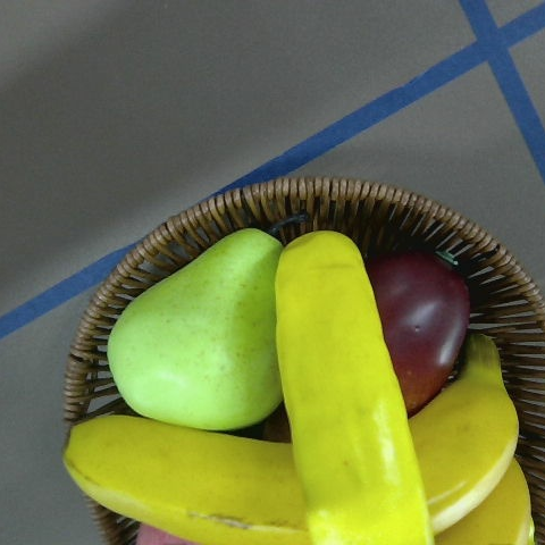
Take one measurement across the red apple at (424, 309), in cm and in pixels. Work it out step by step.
True size ≈ 5.4 cm
Opposite edges: (410, 252), (444, 386)
Size in pixels = √((444 − 410)² + (386 − 252)²) = 138 px
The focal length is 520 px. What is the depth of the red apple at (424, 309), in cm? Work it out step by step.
Depth = focal length × true size ÷ size in pixels = 520 × 5.4 ÷ 138 = 20.3 cm
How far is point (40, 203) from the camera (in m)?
0.25
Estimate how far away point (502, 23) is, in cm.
22.1
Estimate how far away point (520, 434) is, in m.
0.24
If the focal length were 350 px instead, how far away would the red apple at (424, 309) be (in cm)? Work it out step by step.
Depth = focal length × true size ÷ size in pixels = 350 × 5.4 ÷ 138 = 13.7 cm
